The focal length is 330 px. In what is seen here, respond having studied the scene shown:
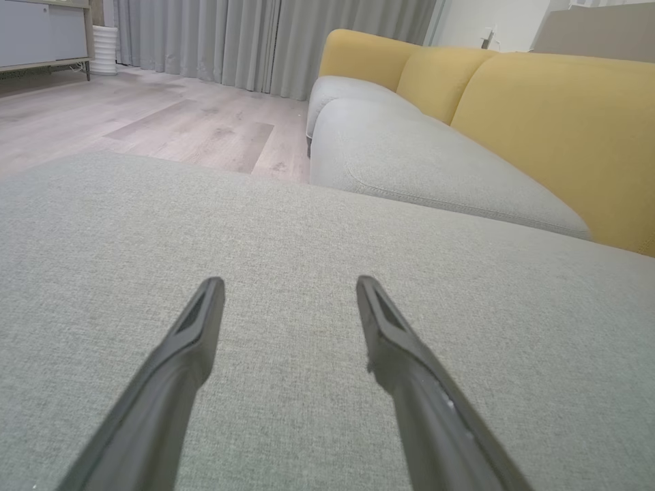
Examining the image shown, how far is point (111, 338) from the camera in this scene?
18.1 cm

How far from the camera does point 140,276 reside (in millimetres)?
227

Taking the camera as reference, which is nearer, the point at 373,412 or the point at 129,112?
the point at 373,412

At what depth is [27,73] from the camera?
7.032 ft

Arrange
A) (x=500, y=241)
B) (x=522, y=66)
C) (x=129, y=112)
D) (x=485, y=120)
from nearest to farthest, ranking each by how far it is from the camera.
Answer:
(x=500, y=241), (x=522, y=66), (x=485, y=120), (x=129, y=112)

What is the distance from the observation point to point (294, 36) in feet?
10.60

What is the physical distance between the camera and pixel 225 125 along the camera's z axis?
206.1cm

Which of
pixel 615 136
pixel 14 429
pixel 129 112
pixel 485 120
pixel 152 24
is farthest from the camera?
pixel 152 24

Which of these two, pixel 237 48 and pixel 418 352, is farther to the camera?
pixel 237 48

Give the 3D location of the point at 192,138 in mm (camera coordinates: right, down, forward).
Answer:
(-717, -568, 1711)

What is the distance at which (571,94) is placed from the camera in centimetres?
96.2

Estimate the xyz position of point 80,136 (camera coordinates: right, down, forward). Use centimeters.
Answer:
(-113.8, -51.2, 141.7)

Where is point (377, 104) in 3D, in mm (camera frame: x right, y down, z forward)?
(198, -569, 1394)

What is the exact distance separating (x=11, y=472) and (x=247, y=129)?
216.1cm

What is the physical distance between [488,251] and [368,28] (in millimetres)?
3519

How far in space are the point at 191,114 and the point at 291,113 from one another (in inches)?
37.05

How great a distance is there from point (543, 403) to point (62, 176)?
0.48m

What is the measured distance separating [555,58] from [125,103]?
224.5 cm

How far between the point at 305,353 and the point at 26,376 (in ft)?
0.51

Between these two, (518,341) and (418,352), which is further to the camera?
(518,341)

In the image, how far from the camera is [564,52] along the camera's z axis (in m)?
1.47

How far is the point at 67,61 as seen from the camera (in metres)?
2.08

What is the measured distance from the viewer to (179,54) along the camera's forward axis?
3.25 metres
